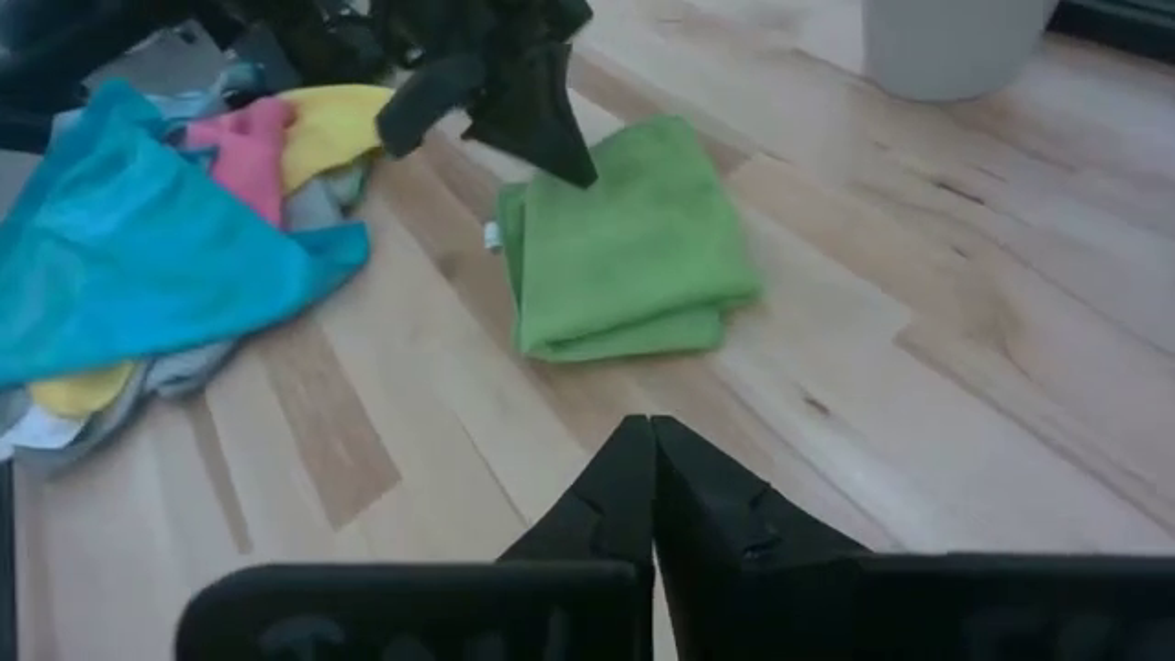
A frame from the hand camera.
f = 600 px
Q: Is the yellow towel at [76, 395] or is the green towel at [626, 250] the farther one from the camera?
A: yellow towel
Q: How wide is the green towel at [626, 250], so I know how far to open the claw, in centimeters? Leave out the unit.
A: 15
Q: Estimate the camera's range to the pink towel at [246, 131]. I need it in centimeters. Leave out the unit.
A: 46
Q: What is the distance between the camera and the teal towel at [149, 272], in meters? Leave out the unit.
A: 0.42
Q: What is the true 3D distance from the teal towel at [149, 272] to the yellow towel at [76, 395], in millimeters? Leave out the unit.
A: 95
